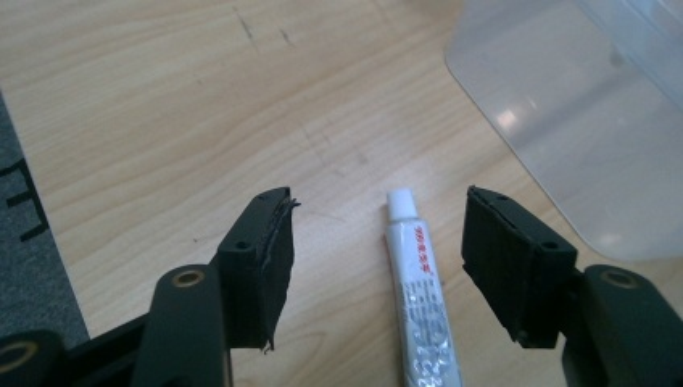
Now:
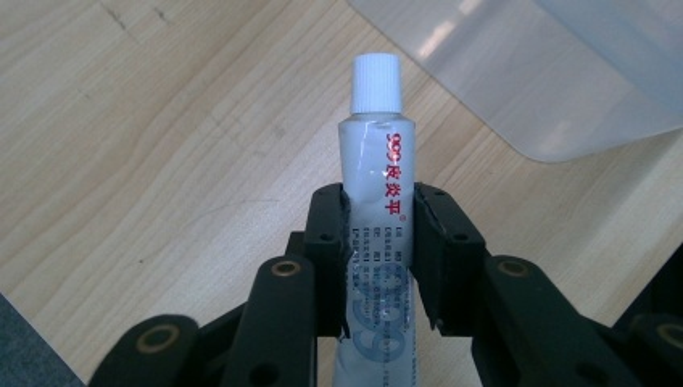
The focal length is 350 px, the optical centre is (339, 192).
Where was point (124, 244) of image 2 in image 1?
[185, 219]
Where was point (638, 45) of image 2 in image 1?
out of view
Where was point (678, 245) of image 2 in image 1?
out of view
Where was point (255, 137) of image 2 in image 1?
[338, 158]
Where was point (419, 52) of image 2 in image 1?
[504, 127]
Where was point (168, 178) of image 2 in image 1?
[247, 171]
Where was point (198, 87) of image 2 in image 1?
[300, 102]
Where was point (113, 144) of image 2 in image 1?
[207, 127]
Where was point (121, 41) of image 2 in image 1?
[244, 46]
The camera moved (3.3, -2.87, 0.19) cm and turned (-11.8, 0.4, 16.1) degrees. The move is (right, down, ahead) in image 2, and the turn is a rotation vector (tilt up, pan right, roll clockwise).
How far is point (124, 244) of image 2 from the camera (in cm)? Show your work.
In image 1: (185, 219)
Lens distortion: small
Corrected for the turn = (185, 219) rotated by (11.8, -0.4, -16.1) degrees = (187, 190)
Shift in x = 187 - 124 = 63 px
Pixels from centre = 187 - 339 = -152 px
Depth = (focal length * move right - pixels from centre * move ahead) / shift = (350 * 3.3 - (-152) * 0.19) / 63 = (1155 - (-28.88)) / 63 = 1183.88 / 63 = 18.8 cm
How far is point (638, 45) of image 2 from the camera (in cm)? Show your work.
In image 1: out of view, so can't triangulate
Depth by eye ~ 19.1 cm
